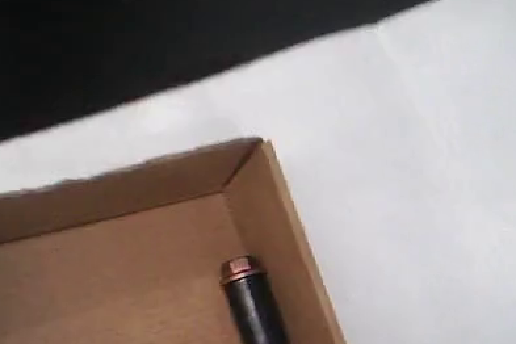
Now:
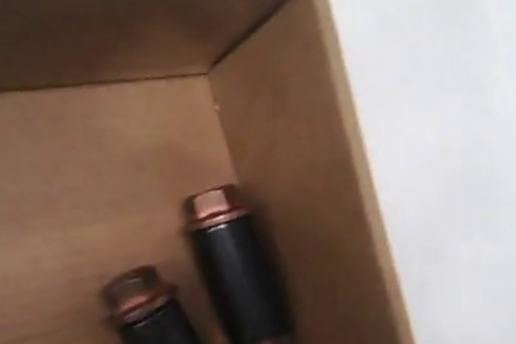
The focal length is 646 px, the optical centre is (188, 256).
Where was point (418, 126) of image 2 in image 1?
[326, 164]
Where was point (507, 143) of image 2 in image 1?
[398, 174]
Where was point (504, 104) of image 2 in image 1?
[394, 144]
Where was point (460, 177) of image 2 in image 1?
[362, 202]
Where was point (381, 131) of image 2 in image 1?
[298, 170]
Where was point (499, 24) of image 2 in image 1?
[385, 83]
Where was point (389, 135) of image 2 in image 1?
[304, 172]
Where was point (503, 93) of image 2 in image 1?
[392, 136]
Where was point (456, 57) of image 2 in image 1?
[353, 110]
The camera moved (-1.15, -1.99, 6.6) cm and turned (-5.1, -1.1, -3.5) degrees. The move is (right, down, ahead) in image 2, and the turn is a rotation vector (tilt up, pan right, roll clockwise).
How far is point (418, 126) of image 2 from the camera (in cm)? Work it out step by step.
In image 1: (326, 164)
Lens distortion: small
Corrected for the turn = (326, 164) rotated by (5.1, 1.1, 3.5) degrees = (349, 113)
Disparity in x = 349 - 418 = -69 px
Pixels from centre = 349 - 188 = 161 px
Depth = (focal length · move right - pixels from centre · move ahead) / disparity = (646 · (-1.15) - 161 · 6.6) / (-69) = (-742.9 - 1062.6) / (-69) = -1805.5 / (-69) = 26.2 cm
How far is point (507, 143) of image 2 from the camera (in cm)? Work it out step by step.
In image 1: (398, 174)
Lens distortion: small
Corrected for the turn = (398, 174) rotated by (5.1, 1.1, 3.5) degrees = (421, 128)
Disparity in x = 421 - 507 = -86 px
Pixels from centre = 421 - 188 = 233 px
Depth = (focal length · move right - pixels from centre · move ahead) / disparity = (646 · (-1.15) - 233 · 6.6) / (-86) = (-742.9 - 1537.8) / (-86) = -2280.7 / (-86) = 26.5 cm
